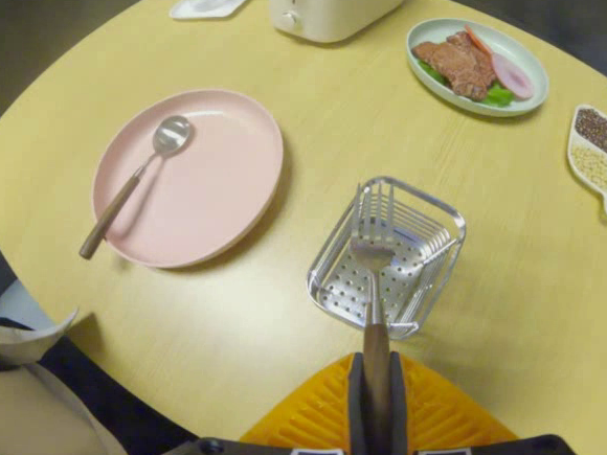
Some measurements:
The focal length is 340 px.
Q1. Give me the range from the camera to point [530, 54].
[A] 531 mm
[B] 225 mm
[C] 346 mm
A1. [C] 346 mm

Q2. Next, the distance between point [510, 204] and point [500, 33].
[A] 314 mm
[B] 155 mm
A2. [A] 314 mm

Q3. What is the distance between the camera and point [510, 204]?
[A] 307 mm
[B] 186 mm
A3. [A] 307 mm

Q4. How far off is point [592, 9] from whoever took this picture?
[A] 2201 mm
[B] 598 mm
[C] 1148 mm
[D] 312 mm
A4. [D] 312 mm

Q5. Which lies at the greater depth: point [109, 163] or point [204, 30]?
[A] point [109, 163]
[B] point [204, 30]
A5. [B] point [204, 30]

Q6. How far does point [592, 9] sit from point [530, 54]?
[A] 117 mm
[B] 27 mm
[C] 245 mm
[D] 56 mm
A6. [C] 245 mm

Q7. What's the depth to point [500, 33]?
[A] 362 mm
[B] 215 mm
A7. [A] 362 mm

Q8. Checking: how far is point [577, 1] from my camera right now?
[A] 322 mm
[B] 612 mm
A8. [A] 322 mm

